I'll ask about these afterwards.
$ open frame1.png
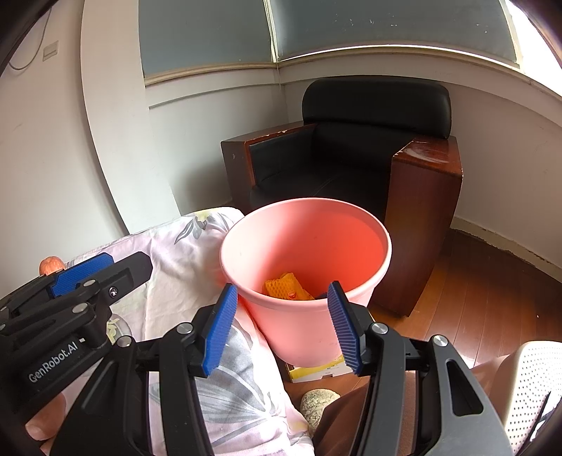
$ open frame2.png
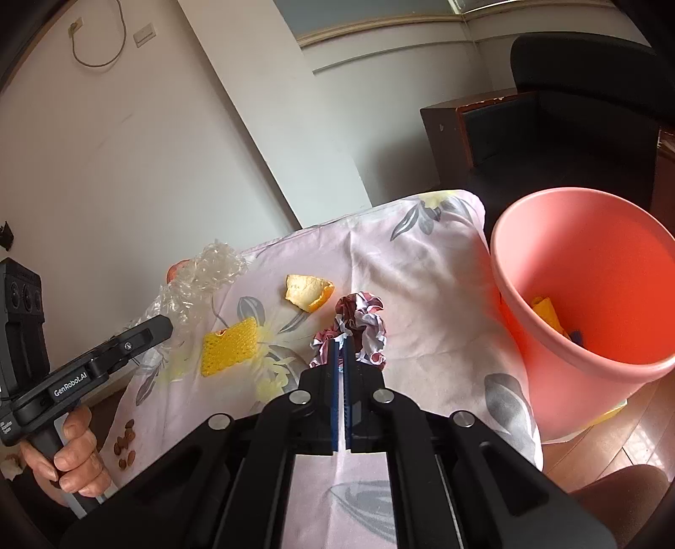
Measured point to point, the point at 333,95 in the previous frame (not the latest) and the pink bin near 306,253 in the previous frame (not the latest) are 94.9 centimeters apart.
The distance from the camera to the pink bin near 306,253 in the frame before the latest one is 41.1 centimeters.
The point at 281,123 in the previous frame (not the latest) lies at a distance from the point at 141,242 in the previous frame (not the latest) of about 142.9 centimeters.
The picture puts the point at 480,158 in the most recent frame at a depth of 64.7 centimeters.
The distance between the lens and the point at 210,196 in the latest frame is 88.2 centimeters.
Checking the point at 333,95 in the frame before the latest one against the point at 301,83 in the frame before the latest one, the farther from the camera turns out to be the point at 301,83 in the frame before the latest one.
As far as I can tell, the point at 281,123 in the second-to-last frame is 149.8 centimeters from the camera.
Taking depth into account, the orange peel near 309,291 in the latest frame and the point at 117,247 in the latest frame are 110.0 centimeters apart.
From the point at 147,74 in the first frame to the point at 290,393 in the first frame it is 146.8 centimeters.
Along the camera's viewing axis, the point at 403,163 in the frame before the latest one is 41.9 centimeters out.
